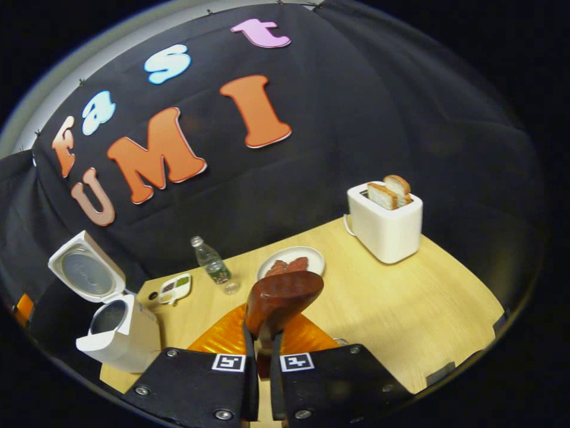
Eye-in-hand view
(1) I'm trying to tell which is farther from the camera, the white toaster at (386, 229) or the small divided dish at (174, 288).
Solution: small divided dish
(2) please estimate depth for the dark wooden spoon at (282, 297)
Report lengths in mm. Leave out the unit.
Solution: 74
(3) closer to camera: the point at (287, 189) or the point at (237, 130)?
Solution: point at (237, 130)
